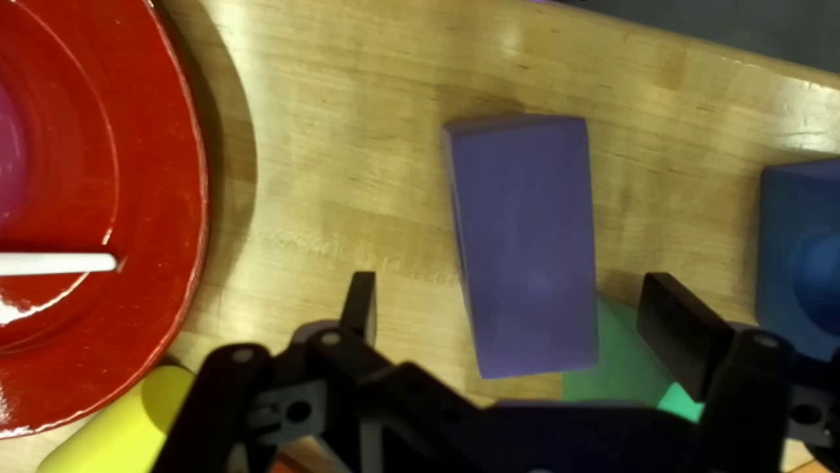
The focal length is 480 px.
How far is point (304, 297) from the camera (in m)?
0.225
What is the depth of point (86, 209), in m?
0.212
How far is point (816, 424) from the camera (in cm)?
11.1
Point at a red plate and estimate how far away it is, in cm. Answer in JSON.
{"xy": [103, 171], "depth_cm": 20.7}
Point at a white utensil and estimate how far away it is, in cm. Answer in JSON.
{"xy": [18, 263], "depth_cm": 20.7}
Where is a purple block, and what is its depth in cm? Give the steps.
Location: (517, 156)
Edges: (459, 251), (593, 237)
Span in pixels = √((593 − 459)² + (251 − 237)²) = 135 px
Actual span ≈ 3.8 cm
Distance from the camera = focal length × actual span / span in pixels = 480 × 3.8 / 135 = 13.5 cm
